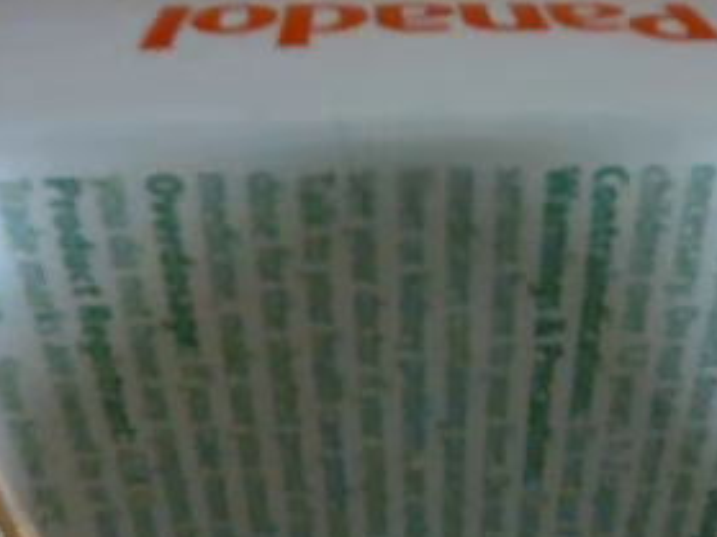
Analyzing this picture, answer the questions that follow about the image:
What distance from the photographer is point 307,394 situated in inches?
1.81

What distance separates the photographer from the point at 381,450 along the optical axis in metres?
0.048

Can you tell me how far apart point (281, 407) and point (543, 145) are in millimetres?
20

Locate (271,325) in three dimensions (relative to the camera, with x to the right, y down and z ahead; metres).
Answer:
(-0.004, 0.003, 0.044)

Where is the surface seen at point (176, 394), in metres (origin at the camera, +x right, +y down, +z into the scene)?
(-0.010, 0.007, 0.046)

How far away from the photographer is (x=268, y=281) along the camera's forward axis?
0.042 m

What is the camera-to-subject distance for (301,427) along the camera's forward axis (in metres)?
0.047

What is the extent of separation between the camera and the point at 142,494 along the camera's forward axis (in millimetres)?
51

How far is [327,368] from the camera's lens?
0.148 ft

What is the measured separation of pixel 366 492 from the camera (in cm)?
5.0

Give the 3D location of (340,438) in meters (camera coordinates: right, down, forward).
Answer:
(-0.001, 0.010, 0.048)

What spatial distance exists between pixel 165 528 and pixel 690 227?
0.036 meters

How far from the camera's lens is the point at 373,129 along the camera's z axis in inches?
1.52

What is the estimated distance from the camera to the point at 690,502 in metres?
0.049
